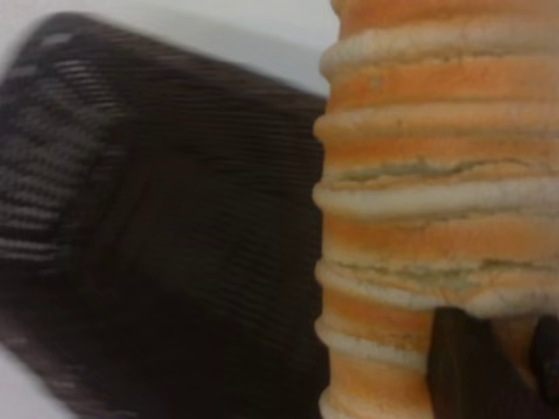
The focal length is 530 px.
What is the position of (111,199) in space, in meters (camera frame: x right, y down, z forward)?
(-0.116, -0.010, 0.379)

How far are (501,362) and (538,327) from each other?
0.021m

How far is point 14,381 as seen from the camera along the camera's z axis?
0.368 meters

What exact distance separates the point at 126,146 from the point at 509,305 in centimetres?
31.3

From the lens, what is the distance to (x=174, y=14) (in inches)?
15.89

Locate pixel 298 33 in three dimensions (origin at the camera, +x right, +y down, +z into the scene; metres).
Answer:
(0.016, -0.123, 0.362)

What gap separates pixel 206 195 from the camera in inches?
14.05

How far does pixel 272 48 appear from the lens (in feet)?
1.197

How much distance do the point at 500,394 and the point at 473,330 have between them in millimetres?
22

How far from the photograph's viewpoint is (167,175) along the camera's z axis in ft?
1.214

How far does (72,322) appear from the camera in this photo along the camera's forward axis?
1.121ft

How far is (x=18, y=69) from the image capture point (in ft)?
1.085

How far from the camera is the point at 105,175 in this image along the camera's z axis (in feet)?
1.241
